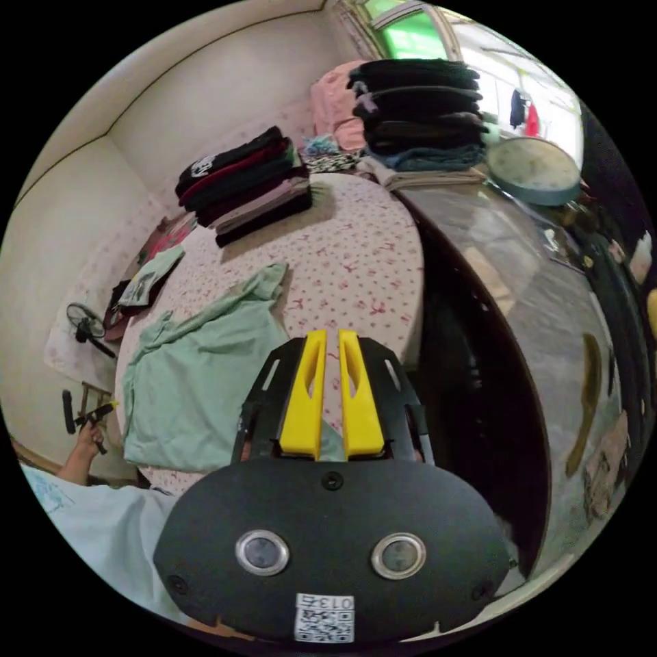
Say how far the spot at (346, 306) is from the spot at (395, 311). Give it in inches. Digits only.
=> 3.2
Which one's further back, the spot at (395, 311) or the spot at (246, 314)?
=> spot at (246, 314)
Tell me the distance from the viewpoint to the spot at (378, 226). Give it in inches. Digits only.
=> 15.7
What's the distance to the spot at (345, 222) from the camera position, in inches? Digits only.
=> 17.3
